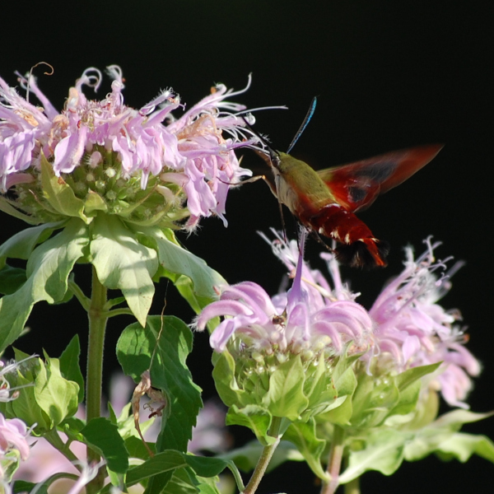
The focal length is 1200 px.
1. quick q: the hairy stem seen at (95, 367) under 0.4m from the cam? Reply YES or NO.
YES
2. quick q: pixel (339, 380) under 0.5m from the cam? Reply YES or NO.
YES
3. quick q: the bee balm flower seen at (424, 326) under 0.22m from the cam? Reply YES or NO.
NO
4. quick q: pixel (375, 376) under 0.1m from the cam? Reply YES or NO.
NO
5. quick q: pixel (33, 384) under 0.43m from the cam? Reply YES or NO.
YES
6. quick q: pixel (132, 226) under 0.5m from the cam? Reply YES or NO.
YES
